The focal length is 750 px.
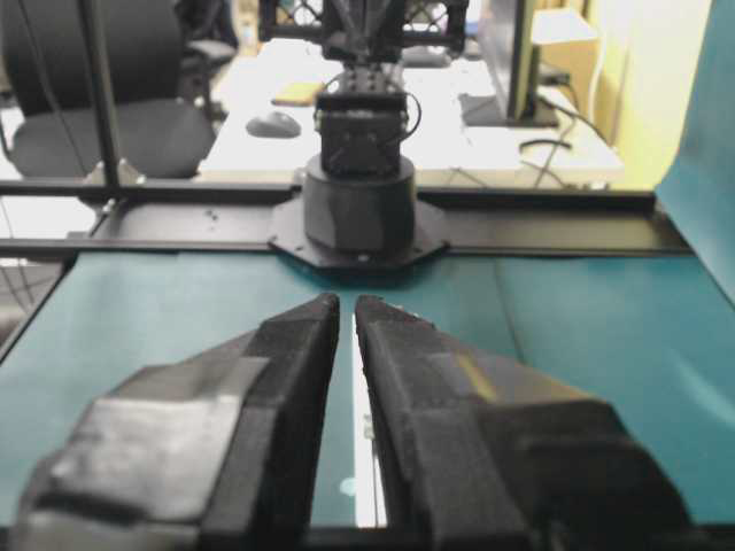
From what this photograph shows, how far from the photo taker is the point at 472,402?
0.287 feet

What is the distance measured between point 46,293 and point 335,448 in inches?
14.66

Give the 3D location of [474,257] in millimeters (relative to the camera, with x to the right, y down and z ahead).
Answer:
(126, -32, 836)

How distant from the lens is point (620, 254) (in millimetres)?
848

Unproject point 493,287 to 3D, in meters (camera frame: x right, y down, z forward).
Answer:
(0.136, 0.001, 0.780)

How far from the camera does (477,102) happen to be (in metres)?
1.417

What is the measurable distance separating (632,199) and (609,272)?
0.188m

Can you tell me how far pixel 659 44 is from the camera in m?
1.886

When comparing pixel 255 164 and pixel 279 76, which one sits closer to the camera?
pixel 255 164

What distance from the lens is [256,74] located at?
5.227ft

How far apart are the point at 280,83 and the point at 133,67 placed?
2.126 feet

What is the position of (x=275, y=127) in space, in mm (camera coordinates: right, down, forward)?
(-149, -269, 1265)

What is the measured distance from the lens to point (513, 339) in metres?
0.696

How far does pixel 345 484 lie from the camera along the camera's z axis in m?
0.530

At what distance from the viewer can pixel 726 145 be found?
0.777 metres

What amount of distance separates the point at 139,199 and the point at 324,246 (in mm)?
293

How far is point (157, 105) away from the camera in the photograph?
207.8 cm

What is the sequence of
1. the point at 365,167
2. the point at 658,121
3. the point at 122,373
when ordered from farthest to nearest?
1. the point at 658,121
2. the point at 365,167
3. the point at 122,373

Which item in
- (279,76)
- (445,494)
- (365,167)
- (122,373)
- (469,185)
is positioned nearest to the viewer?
(445,494)

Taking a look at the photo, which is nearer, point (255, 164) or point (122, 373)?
point (122, 373)

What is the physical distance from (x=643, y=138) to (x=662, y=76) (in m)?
0.172

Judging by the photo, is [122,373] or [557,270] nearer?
[122,373]

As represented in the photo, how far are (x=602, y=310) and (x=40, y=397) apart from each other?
20.67 inches
